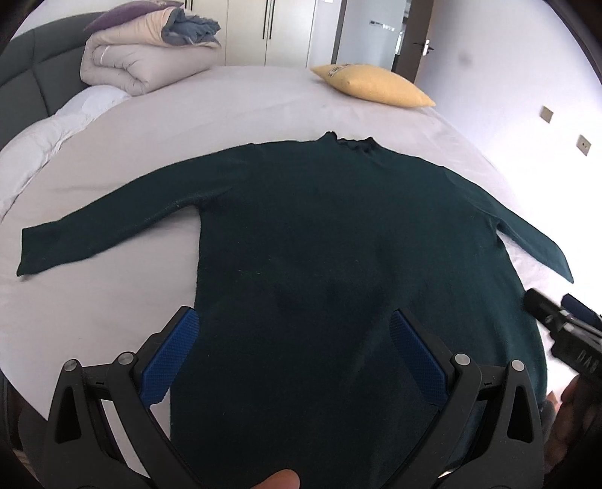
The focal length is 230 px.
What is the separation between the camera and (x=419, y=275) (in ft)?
0.942

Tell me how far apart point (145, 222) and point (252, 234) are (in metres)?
0.172

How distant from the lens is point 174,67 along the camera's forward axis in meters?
0.784

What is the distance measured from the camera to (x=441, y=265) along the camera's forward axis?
30.5 centimetres

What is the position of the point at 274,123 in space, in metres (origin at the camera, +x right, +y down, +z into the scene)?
(-0.056, -0.347, 0.597)

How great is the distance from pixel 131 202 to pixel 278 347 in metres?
0.321

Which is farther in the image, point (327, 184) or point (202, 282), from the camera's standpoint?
point (327, 184)

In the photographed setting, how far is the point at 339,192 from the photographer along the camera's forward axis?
36.7cm

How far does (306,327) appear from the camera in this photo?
0.758 feet

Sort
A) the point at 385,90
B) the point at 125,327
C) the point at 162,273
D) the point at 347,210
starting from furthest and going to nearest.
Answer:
1. the point at 385,90
2. the point at 347,210
3. the point at 162,273
4. the point at 125,327

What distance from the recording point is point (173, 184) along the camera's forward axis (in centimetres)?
34.0

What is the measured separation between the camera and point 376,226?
0.328 metres

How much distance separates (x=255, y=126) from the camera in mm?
571

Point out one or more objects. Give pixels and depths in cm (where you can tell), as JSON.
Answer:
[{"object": "dark padded headboard", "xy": [23, 83]}, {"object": "rolled beige duvet", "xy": [136, 64]}, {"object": "dark green long-sleeved sweater", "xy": [339, 233], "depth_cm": 31.0}, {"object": "yellow cushion", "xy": [373, 85], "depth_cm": 74.9}]

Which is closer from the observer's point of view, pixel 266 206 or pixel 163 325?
pixel 163 325

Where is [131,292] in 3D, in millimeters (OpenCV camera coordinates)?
(-216, 63, 249)

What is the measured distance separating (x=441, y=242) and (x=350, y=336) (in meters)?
0.238

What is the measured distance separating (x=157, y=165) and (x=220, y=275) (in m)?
0.343
